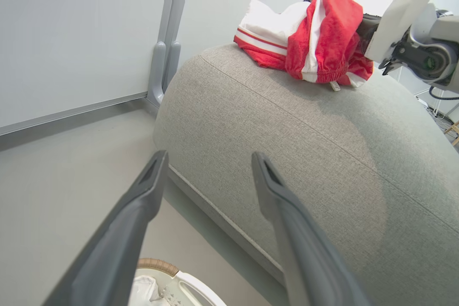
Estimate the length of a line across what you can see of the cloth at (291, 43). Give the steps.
True size ≈ 17.9 cm
Endpoints: (237, 43), (359, 43)
Apparent size = 359 − 237 = 122 px
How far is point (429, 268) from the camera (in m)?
0.221
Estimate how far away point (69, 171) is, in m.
0.460
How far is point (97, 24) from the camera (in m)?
0.430
